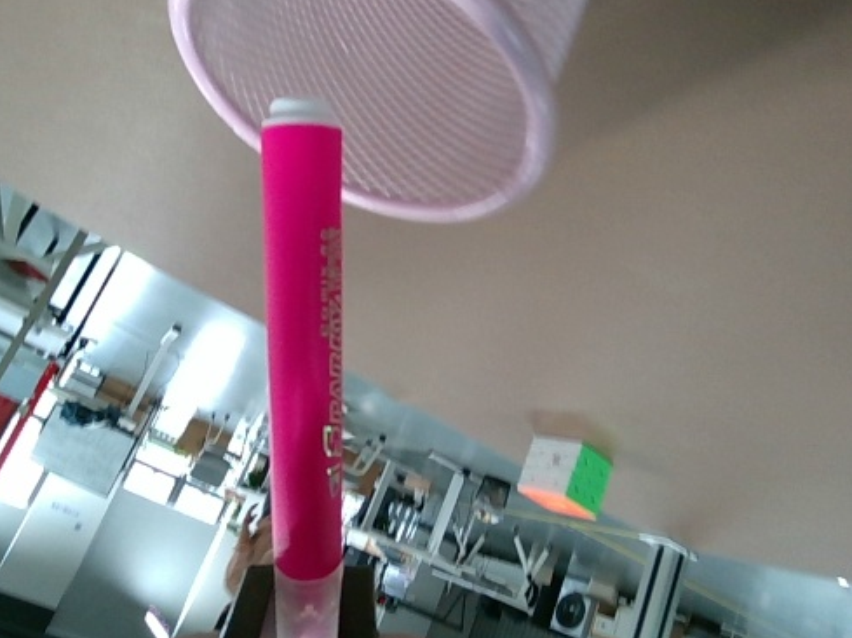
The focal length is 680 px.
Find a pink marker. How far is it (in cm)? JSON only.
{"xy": [305, 361], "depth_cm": 12.4}
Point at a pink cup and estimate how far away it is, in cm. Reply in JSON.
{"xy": [485, 185], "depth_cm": 17.5}
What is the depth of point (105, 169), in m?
0.52
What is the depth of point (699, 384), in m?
0.46
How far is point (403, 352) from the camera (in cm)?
65.3
